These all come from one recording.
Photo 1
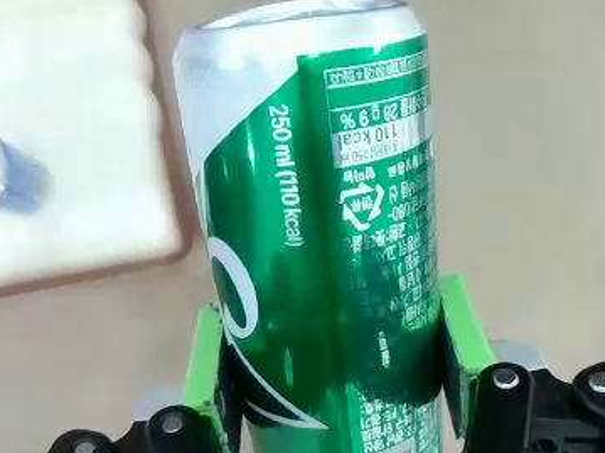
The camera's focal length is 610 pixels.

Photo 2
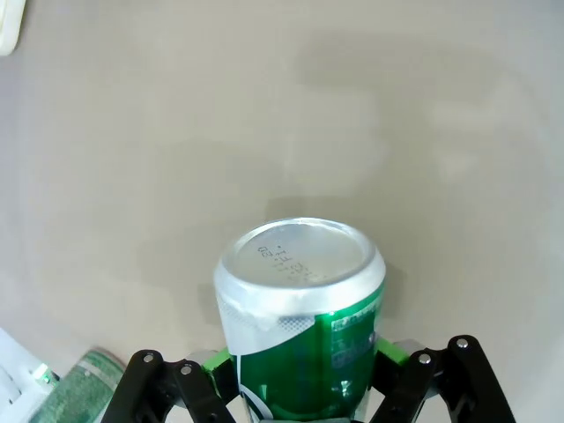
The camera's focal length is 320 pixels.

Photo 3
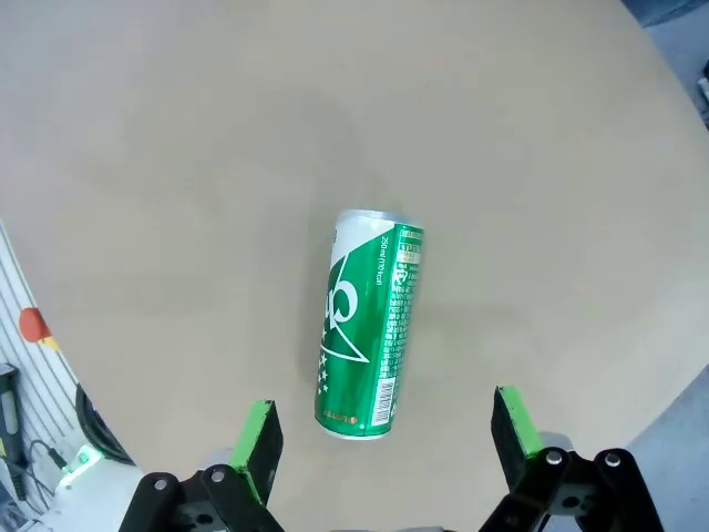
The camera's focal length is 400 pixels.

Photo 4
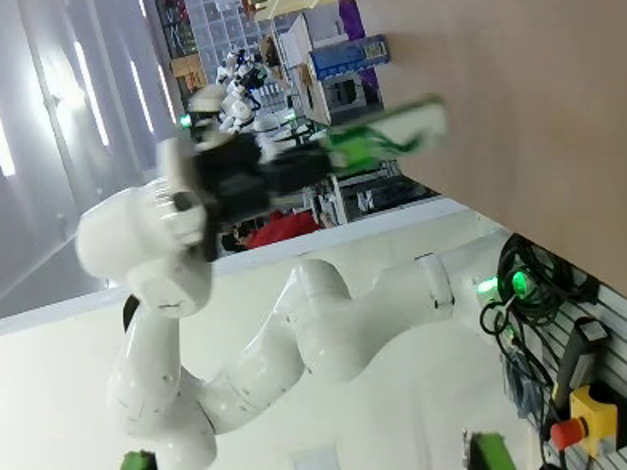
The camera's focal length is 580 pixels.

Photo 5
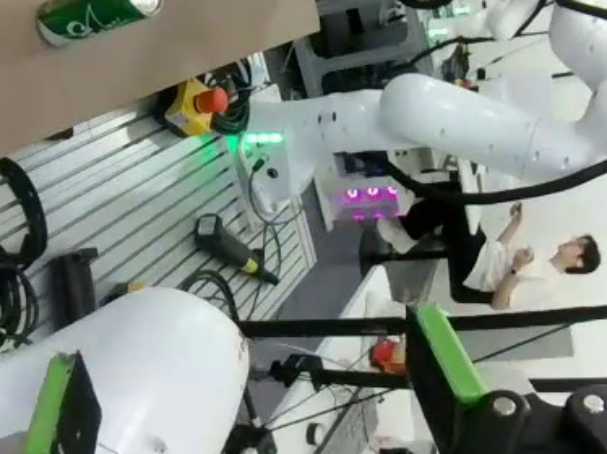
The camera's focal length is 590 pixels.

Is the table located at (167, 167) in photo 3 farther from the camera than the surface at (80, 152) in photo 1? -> no
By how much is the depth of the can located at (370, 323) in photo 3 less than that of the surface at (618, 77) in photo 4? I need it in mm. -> 143
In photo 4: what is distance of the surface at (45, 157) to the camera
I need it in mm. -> 3371
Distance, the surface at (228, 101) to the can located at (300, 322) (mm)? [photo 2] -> 95
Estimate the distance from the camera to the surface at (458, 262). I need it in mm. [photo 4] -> 921
